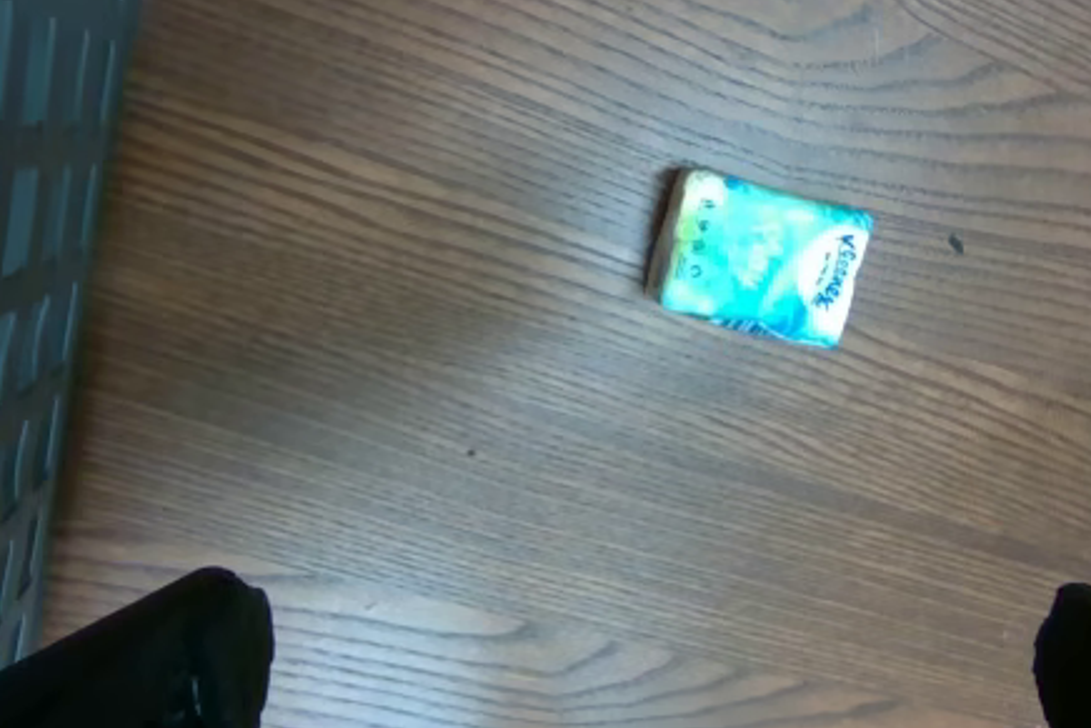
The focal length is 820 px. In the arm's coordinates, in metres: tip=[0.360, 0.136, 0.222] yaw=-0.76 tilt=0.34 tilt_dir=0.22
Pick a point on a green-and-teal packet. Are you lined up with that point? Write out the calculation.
Green-and-teal packet: pixel (756, 251)
Where the gripper would land: (531, 319)
Gap right in the image ≈ 0.081 m
Gap up in the image ≈ 0.028 m
Image right, in the arm's axes = (cos(yaw), sin(yaw)) = (cos(-0.76), sin(-0.76)) = (0.725, -0.689)
Image up, in the arm's axes = (-sin(yaw), cos(yaw)) = (0.689, 0.725)
Move = gap right × image right + gap up × image up = 0.081 × (0.725, -0.689) + 0.028 × (0.689, 0.725) = (0.078, -0.036) m
New position = tip + move = (0.360, 0.136) + (0.078, -0.036) = (0.438, 0.100) m
Length of the move = √(0.078² + (-0.036)²) = 0.086 m
Lined up (within 0.02 m)? 0.086 ≥ 0.02, so no
